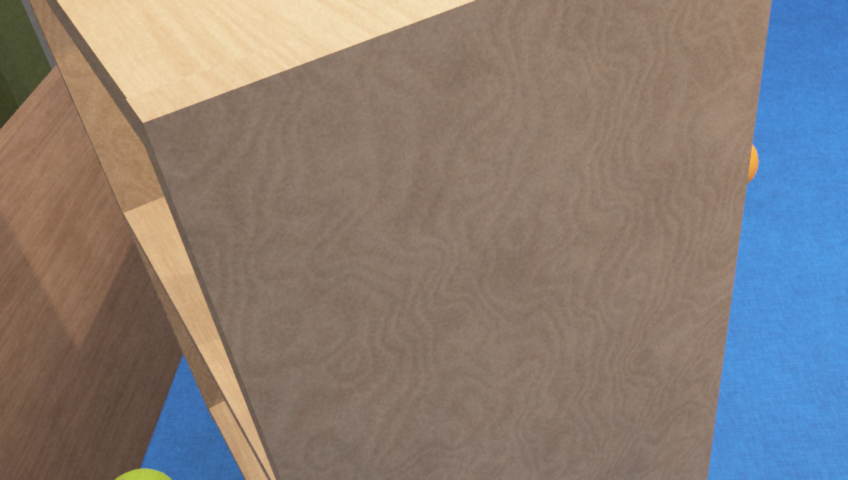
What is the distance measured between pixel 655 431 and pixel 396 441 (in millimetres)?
180

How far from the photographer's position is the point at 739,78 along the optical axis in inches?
13.50

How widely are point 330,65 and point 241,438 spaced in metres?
0.480

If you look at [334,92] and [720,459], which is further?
[720,459]

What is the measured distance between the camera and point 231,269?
25.8 centimetres

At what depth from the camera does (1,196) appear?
88.4 cm

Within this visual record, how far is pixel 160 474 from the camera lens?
1.983 ft

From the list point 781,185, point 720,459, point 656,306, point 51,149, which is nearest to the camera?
point 656,306

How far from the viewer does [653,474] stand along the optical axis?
1.573ft

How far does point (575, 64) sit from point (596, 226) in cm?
7.7

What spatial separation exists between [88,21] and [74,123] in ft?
2.706

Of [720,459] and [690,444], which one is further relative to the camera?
[720,459]

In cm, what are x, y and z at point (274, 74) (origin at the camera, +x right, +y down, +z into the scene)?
(-4.2, -4.7, 23.3)

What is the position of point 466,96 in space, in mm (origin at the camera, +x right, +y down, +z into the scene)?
(14, -47, 273)

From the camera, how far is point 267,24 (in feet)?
0.865

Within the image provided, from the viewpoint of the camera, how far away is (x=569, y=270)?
34.6 cm

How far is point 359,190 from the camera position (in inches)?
10.58

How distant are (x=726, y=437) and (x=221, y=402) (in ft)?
1.318

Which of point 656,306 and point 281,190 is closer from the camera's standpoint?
point 281,190

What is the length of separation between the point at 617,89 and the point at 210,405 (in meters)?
0.492

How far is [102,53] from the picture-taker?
0.861 ft

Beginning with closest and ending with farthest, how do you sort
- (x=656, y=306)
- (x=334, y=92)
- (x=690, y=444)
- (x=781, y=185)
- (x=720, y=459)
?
(x=334, y=92)
(x=656, y=306)
(x=690, y=444)
(x=720, y=459)
(x=781, y=185)

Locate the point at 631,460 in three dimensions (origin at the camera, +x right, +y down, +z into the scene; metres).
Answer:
(0.114, 0.122, 0.457)
